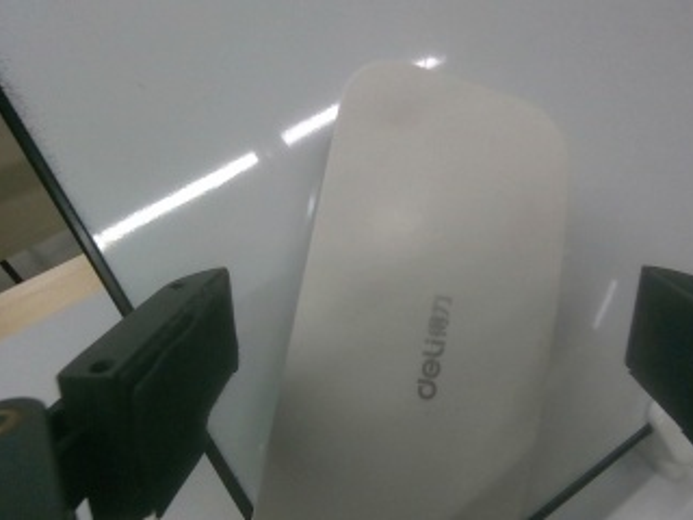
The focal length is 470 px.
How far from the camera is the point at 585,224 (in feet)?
0.475

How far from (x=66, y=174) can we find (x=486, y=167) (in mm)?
110

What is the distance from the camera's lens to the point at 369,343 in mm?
126

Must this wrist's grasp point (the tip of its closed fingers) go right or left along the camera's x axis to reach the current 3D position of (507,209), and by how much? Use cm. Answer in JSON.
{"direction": "right", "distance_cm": 2.9}

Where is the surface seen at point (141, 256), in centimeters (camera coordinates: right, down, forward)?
(-5.0, -0.1, 12.1)

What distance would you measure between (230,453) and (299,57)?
0.352ft

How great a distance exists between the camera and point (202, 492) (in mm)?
204

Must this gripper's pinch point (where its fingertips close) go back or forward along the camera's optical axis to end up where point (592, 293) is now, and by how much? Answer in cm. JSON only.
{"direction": "forward", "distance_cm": 3.2}

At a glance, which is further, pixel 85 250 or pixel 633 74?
pixel 633 74

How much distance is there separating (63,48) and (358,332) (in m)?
0.102

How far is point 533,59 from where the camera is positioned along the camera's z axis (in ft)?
0.473

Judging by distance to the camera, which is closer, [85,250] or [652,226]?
[85,250]

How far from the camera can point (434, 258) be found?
0.130 metres

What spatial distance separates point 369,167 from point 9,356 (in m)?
0.287

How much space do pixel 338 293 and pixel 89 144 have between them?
72 mm

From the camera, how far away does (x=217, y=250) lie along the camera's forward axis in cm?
12.4

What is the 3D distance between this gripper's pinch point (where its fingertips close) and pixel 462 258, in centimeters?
2.5

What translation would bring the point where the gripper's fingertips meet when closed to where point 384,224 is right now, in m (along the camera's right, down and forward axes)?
(-0.009, -0.017, 0.016)

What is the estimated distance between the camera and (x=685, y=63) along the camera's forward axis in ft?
0.509

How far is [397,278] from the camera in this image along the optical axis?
0.128m

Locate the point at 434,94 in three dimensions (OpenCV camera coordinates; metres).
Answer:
(0.025, -0.047, 0.132)

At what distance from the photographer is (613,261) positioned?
0.146 m

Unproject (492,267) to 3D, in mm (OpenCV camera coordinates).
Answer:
(43, 2, 134)

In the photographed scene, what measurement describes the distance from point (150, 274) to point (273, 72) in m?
0.062
